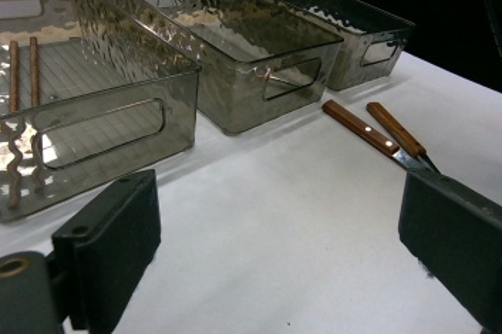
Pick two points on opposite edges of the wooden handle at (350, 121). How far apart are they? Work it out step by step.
Actual span ~ 9.6 cm
Opposite edges: (324, 103), (394, 152)
Span in pixels = sqrt((394 - 324)**2 + (152 - 103)**2) = 85 px
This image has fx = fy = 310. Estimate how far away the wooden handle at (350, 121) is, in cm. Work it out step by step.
Distance from the camera = focal length * actual span / span in pixels = 310 * 9.6 / 85 = 35.0 cm
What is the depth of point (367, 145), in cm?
32.7
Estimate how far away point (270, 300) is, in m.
0.186
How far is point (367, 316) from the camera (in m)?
0.189
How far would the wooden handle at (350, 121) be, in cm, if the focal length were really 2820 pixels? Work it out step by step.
Distance from the camera = focal length * actual span / span in pixels = 2820 * 9.6 / 85 = 318.5 cm
